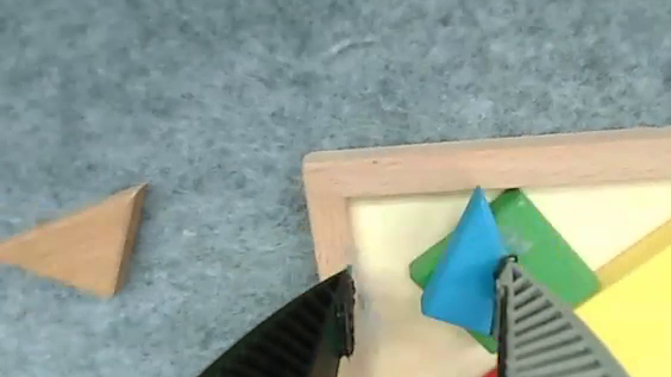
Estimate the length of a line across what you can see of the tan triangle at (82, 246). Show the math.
Actual span ≈ 2.5 cm
Edge pixels: (69, 214), (104, 298)
Apparent span = √((104 - 69)² + (298 - 214)²) = 91 px
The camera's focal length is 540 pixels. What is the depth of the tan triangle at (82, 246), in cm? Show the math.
Depth = focal length × actual span / apparent span = 540 × 2.5 / 91 = 14.8 cm
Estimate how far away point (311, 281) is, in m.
0.152
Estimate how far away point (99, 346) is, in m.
0.163
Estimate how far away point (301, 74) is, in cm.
12.5
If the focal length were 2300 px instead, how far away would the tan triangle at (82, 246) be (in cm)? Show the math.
Depth = focal length × actual span / apparent span = 2300 × 2.5 / 91 = 63.2 cm
